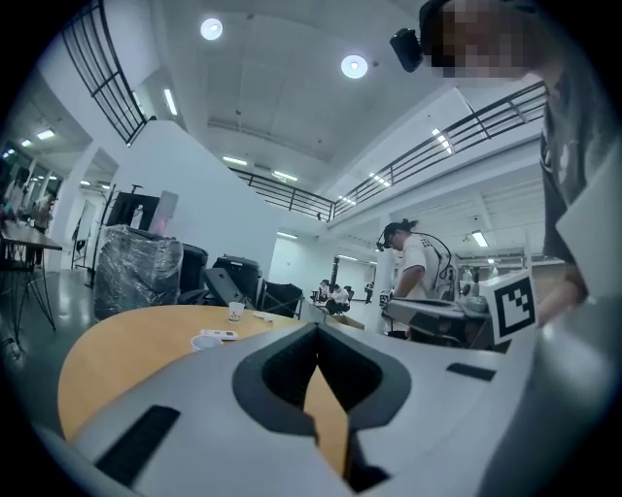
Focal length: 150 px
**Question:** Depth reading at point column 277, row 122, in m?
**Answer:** 4.20 metres or so.

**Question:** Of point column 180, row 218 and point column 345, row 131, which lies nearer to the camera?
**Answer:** Closer: point column 180, row 218

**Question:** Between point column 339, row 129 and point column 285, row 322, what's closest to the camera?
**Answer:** Point column 285, row 322, by the look of it.

